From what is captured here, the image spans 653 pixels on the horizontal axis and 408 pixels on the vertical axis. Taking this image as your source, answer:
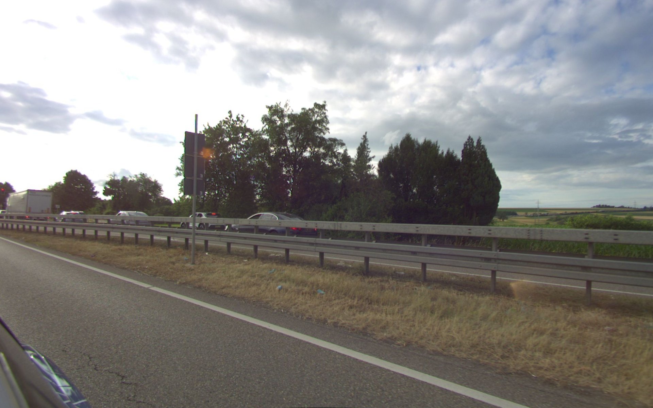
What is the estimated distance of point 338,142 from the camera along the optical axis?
27.9 metres

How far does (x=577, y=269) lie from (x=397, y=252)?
2860 mm

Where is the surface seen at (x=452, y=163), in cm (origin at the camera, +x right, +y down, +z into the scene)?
(997, -295, 2580)

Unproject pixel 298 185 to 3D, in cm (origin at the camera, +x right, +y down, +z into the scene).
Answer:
(-177, -132, 2628)

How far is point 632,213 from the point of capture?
7366 cm

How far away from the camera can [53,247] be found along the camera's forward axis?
1283 centimetres

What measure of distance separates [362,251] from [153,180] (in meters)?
45.2

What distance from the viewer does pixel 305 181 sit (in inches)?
1007

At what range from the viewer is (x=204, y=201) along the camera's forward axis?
115 feet

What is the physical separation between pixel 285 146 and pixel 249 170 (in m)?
3.61

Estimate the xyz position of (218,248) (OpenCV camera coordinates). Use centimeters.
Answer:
(-386, 165, 1273)

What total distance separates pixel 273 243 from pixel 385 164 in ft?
65.2

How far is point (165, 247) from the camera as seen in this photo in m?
13.5

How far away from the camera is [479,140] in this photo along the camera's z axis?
2485 centimetres

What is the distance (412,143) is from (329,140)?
662 cm

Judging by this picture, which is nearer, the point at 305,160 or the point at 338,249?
the point at 338,249

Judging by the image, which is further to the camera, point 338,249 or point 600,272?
point 338,249

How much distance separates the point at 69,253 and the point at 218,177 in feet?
69.4

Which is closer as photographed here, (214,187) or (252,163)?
(252,163)

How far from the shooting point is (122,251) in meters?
12.1

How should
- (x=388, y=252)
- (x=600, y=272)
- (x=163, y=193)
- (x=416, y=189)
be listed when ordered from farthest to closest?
(x=163, y=193) → (x=416, y=189) → (x=388, y=252) → (x=600, y=272)

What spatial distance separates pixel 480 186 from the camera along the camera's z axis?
23.7m

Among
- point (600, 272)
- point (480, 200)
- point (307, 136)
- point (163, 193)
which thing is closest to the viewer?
point (600, 272)
